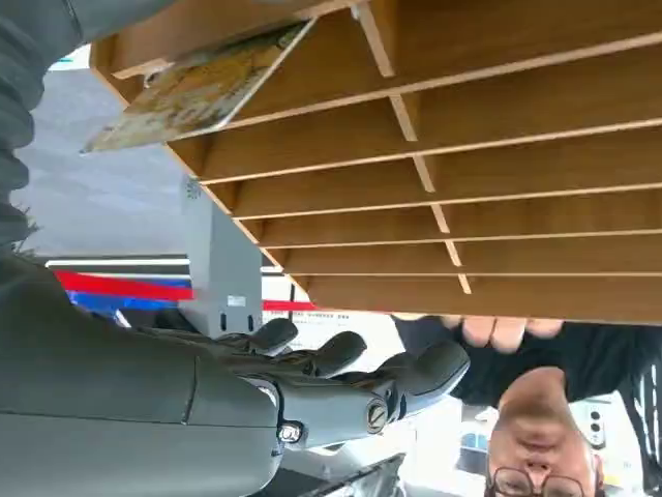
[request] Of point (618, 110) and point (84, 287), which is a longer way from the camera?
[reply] point (84, 287)
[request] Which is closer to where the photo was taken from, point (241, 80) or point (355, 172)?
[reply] point (241, 80)
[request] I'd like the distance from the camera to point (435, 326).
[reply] 787 millimetres
